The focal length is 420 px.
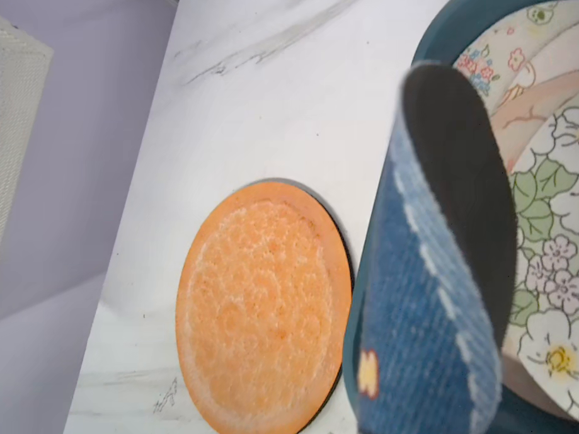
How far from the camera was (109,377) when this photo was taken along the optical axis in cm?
52.9

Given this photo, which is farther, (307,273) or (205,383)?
(205,383)

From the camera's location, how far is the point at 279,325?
364 mm

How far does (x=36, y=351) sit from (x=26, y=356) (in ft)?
0.04

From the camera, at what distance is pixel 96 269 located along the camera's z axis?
598mm

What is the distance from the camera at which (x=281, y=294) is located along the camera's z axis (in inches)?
14.56

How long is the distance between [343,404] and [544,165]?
0.698ft

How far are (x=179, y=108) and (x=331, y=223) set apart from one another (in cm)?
27.4

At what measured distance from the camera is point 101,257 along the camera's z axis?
59.9 cm

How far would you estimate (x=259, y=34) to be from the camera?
472mm

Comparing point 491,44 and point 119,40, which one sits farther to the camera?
point 119,40

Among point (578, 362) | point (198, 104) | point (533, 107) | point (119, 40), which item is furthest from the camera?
point (119, 40)

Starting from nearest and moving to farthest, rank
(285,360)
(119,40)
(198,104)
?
(285,360) → (198,104) → (119,40)

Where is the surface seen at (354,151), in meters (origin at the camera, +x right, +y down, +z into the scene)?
(0.057, -0.050, 0.358)

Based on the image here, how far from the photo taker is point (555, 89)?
0.22 m

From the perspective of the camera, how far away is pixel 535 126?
23.1 cm

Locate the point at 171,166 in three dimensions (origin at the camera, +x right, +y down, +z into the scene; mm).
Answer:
(-125, -49, 530)

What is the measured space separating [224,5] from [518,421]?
19.22 inches

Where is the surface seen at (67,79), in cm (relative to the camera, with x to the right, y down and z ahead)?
(-23.5, -13.6, 55.4)

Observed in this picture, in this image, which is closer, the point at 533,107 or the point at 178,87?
the point at 533,107

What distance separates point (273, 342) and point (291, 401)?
49mm

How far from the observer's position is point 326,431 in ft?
1.04

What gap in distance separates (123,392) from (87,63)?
349 millimetres
